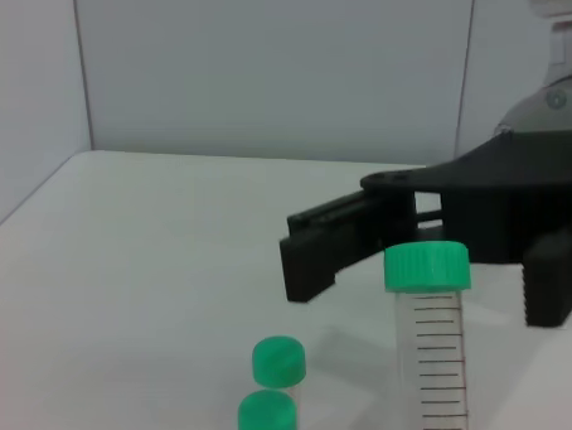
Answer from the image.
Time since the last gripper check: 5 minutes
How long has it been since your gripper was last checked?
It has been 5 minutes since my gripper was last checked.
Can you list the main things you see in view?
Capped tubes, black gripper, white surface, pale walls
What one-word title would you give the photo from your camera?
Tubes
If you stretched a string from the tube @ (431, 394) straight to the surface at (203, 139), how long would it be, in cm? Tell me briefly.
Looks like 62.7cm.
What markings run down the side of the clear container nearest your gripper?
Short dark horizontal lines
